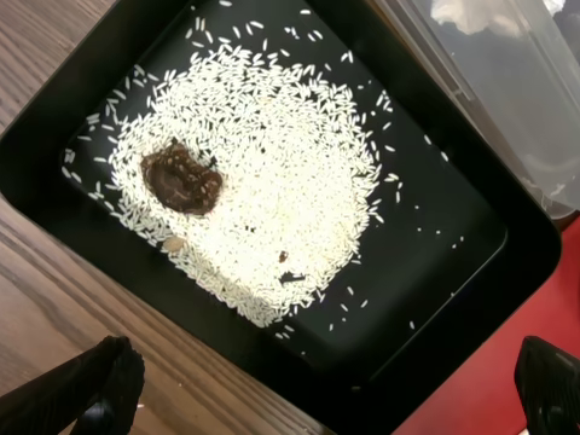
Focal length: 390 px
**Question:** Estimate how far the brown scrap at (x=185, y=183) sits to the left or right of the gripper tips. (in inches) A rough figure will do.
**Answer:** left: 3 in

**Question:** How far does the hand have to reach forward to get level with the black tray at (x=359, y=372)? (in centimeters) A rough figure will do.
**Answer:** around 13 cm

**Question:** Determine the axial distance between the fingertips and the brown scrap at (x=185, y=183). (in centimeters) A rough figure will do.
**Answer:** around 13 cm

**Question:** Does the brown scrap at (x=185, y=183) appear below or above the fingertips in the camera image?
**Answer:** above

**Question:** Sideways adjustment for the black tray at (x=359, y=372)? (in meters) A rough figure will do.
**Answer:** right: 0.02 m

